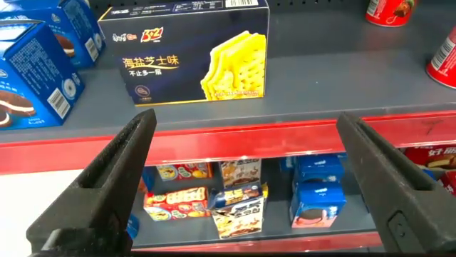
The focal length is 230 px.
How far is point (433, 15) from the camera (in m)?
0.421
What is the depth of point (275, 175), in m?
0.662
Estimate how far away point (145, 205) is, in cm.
55.1
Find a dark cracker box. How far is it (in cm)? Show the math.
Position in the image: (189, 53)
Opposite edges: (114, 56), (266, 46)
Apparent span = √((266 - 114)² + (56 - 46)²) = 152 px
True span ≈ 15.9 cm
Distance = focal length · true span / apparent span = 230 · 15.9 / 152 = 24.1 cm
